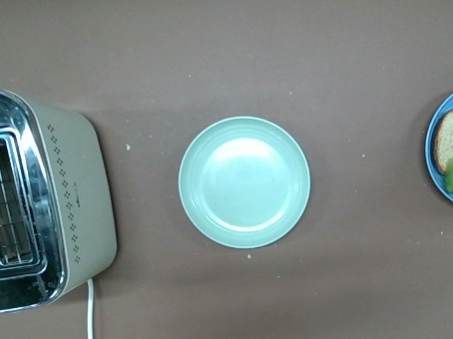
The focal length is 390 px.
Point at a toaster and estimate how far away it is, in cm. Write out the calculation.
Location: (29, 154)
Edges: (31, 100), (31, 307)
Size in the image = 307 - 100 = 207 px
True size ≈ 23.7 cm
Distance from the camera = focal length · true size / size in the image = 390 · 23.7 / 207 = 44.7 cm
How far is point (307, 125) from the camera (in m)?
0.603
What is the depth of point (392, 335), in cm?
64.9
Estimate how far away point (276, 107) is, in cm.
59.8
